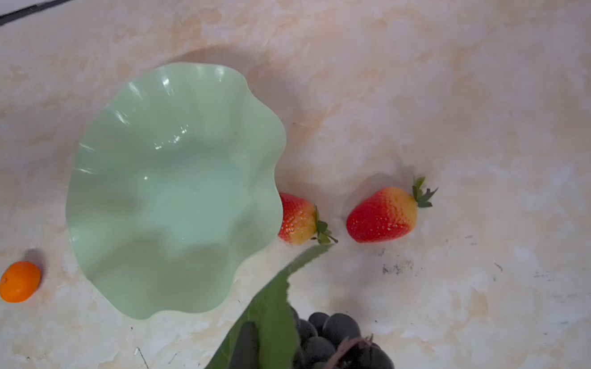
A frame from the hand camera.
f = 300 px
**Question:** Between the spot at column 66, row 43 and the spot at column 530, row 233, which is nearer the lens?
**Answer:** When the spot at column 530, row 233 and the spot at column 66, row 43 are compared by distance to the camera, the closer is the spot at column 530, row 233.

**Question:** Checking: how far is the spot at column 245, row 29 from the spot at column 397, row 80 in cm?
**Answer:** In the real scene, the spot at column 245, row 29 and the spot at column 397, row 80 are separated by 18.7 cm, point to point.

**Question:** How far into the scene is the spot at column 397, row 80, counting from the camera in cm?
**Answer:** The range from the camera to the spot at column 397, row 80 is 31.7 cm.

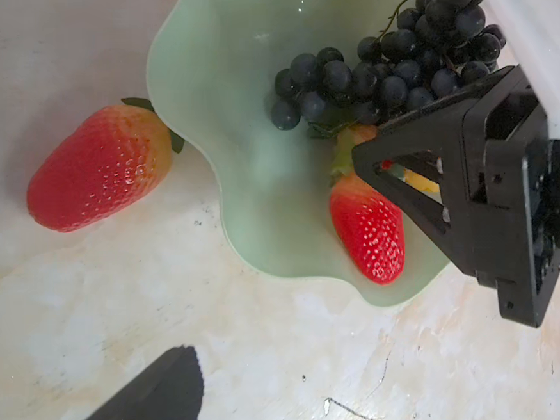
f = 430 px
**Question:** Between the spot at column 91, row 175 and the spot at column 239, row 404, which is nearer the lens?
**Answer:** When the spot at column 239, row 404 and the spot at column 91, row 175 are compared by distance to the camera, the closer is the spot at column 91, row 175.

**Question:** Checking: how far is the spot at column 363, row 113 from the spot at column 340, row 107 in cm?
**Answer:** In the real scene, the spot at column 363, row 113 and the spot at column 340, row 107 are separated by 1.5 cm, point to point.

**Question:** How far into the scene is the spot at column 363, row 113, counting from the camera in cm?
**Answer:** The range from the camera to the spot at column 363, row 113 is 25.9 cm.

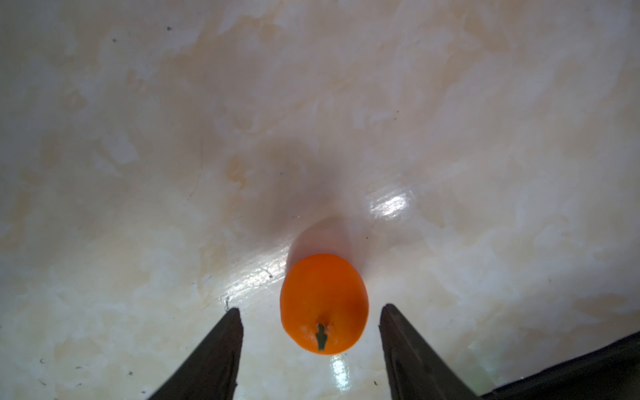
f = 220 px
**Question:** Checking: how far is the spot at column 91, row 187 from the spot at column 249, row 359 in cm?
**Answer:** In the real scene, the spot at column 91, row 187 and the spot at column 249, row 359 are separated by 12.6 cm, point to point.

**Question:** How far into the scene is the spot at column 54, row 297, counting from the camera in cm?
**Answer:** The range from the camera to the spot at column 54, row 297 is 12.9 cm.

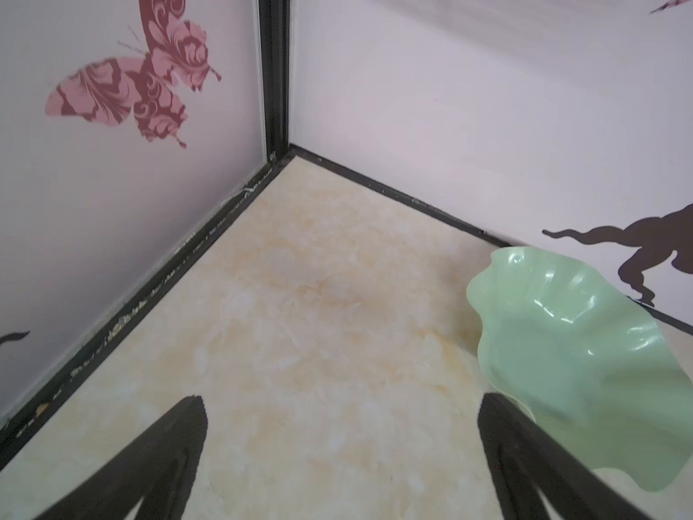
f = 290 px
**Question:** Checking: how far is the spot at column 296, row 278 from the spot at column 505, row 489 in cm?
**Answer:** In the real scene, the spot at column 296, row 278 and the spot at column 505, row 489 are separated by 30.0 cm, point to point.

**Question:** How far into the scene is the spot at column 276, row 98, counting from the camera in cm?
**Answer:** The range from the camera to the spot at column 276, row 98 is 44.8 cm.

